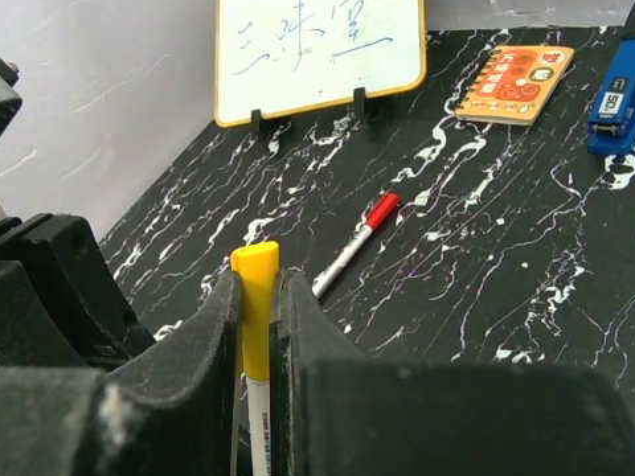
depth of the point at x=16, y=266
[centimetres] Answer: 14.3 centimetres.
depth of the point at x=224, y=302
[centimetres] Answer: 11.3 centimetres.
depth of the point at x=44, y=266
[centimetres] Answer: 16.1 centimetres.
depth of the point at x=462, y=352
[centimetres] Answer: 37.7 centimetres.
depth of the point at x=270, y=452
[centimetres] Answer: 16.1 centimetres.
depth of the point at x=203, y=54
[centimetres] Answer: 78.0 centimetres.
